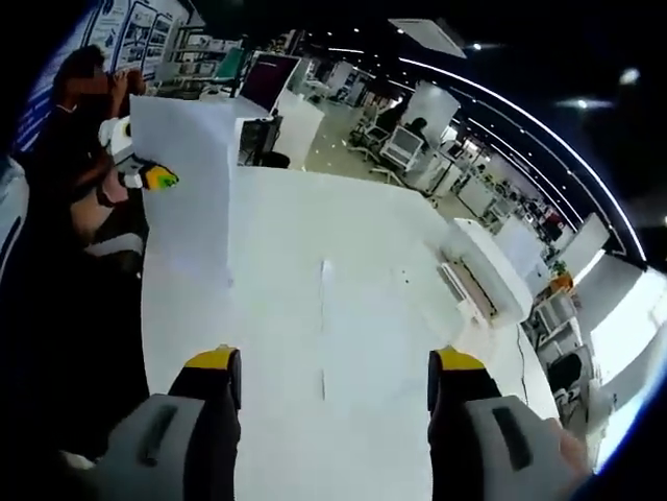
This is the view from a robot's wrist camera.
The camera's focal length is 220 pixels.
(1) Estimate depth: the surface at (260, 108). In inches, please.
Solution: roughly 25.4 in
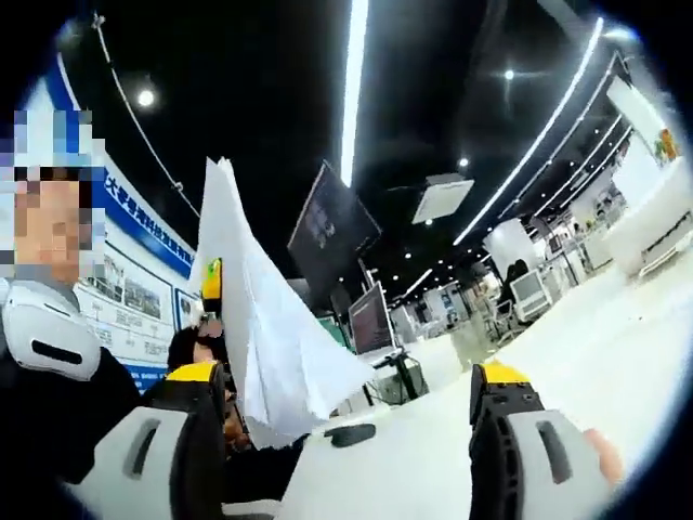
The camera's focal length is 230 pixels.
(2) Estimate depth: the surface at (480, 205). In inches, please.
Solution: roughly 169.0 in
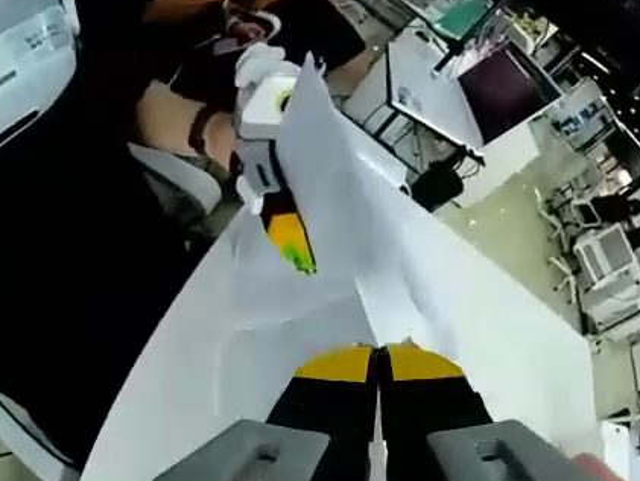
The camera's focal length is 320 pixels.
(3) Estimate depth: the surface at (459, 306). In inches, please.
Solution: roughly 23.2 in
